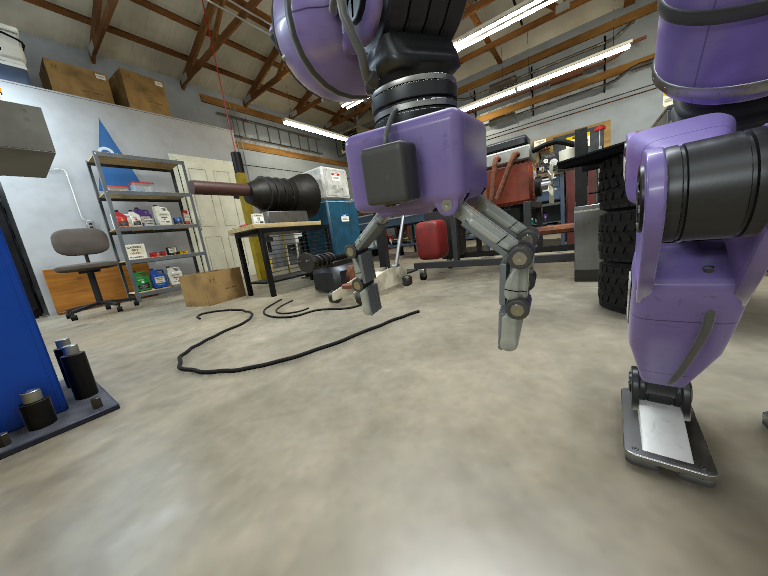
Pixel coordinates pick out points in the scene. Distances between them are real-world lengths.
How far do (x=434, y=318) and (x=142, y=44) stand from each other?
6.539 meters

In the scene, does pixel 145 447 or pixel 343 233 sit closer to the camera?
pixel 145 447

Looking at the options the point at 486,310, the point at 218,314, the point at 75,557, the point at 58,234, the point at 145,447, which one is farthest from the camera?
the point at 58,234

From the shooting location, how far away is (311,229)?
9.677 feet

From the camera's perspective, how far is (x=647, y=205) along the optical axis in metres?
0.250

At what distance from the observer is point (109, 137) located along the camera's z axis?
12.511ft

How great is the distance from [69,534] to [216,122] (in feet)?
23.515

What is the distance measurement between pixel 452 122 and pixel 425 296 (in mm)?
1607

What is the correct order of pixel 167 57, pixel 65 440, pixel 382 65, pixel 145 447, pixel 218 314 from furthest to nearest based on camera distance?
pixel 167 57 → pixel 218 314 → pixel 65 440 → pixel 145 447 → pixel 382 65

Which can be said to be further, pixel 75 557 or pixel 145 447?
pixel 145 447

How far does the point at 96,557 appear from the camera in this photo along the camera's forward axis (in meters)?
0.409

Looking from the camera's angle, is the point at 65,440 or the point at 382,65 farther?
the point at 65,440

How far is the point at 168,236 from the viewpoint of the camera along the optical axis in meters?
4.362

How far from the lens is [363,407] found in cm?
68.4

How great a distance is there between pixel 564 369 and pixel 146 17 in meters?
6.775

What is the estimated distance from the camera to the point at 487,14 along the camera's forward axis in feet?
19.855

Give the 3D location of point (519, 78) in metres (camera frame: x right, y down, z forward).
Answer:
(2.855, -4.415, 5.852)

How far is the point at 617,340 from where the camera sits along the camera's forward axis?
844 mm

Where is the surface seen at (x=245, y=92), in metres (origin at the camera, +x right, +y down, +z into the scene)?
(-2.993, -4.225, 6.002)

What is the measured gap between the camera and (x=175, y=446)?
0.635 meters

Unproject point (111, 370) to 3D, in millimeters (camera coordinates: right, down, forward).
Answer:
(-1172, 355, 1195)

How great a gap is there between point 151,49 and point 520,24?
6947 mm

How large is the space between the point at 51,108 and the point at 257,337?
4.696 meters
